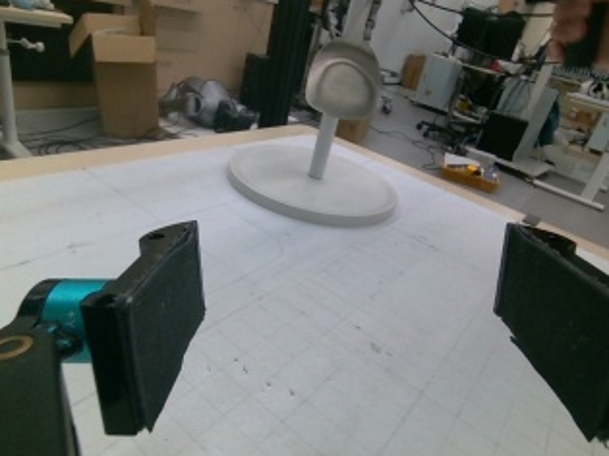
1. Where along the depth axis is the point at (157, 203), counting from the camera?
Estimated at 39.8 cm.
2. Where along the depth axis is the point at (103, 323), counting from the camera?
Estimated at 6.6 cm.
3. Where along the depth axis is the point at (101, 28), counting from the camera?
Estimated at 216.8 cm.
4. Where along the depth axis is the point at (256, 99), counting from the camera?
Estimated at 323.5 cm.
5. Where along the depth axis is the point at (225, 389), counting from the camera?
Estimated at 23.1 cm.
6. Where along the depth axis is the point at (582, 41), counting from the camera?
Estimated at 33.7 cm.
